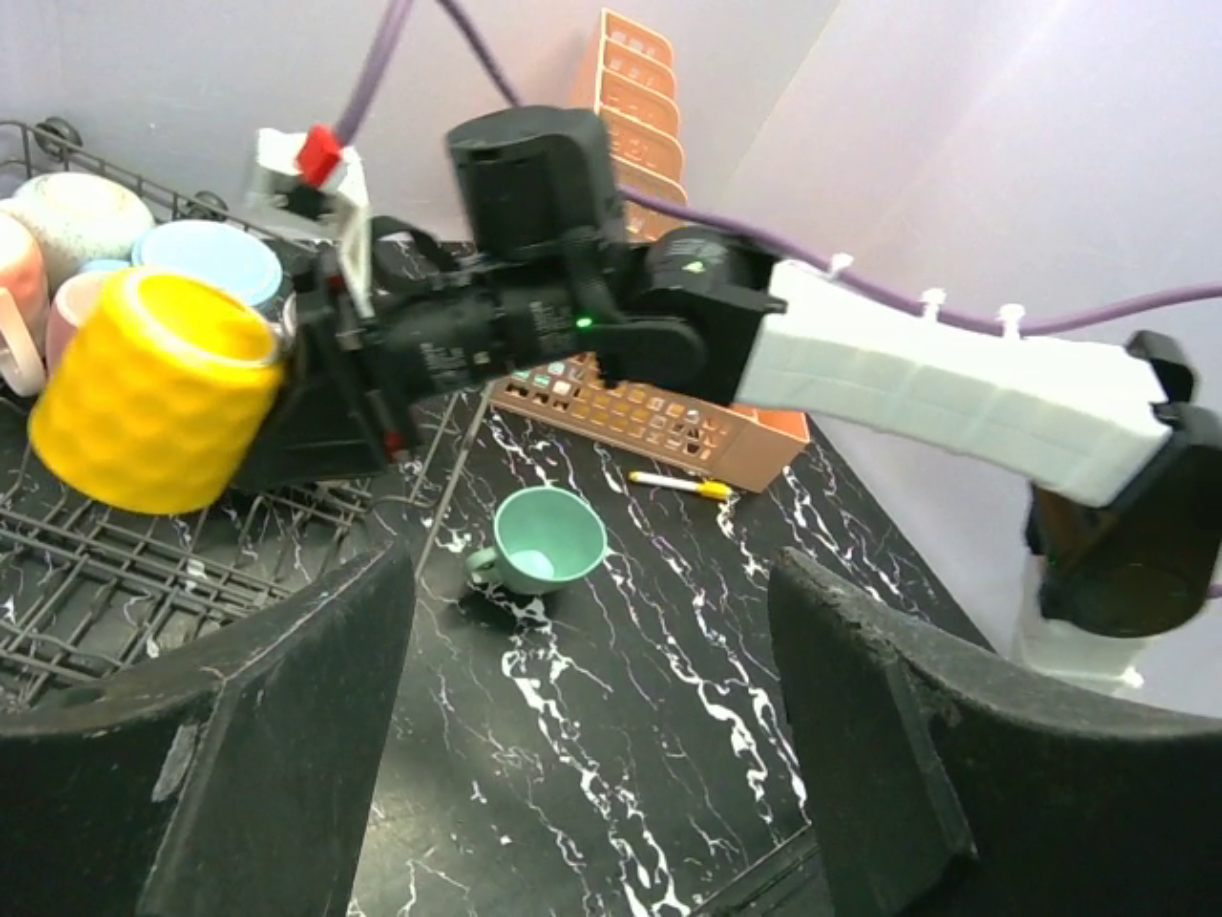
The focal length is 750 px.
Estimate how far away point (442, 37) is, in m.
0.71
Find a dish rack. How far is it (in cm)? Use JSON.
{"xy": [107, 591], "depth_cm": 47.3}
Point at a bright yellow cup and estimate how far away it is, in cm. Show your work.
Location: (146, 419)
Edges: (101, 501), (216, 291)
Apparent size = √((216 - 101)² + (501 - 291)²) = 239 px
True size ≈ 10.8 cm
Depth = focal length · true size / apparent size = 750 · 10.8 / 239 = 33.9 cm
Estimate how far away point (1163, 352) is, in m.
0.34
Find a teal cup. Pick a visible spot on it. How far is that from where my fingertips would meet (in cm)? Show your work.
Where the fingertips would meet: pixel (588, 559), depth ≈ 14.9 cm
Teal cup: pixel (548, 535), depth ≈ 62.7 cm
Forward = object depth - fingertip depth = 62.7 - 14.9 = 47.8 cm
Right of the fingertips ≈ -3.8 cm
Down from the fingertips ≈ 4.1 cm
Straight-line distance = √(forward² + right² + down²) = √(47.8² + (-3.8)² + 4.1²) = 48.1 cm
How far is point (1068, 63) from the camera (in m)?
0.71
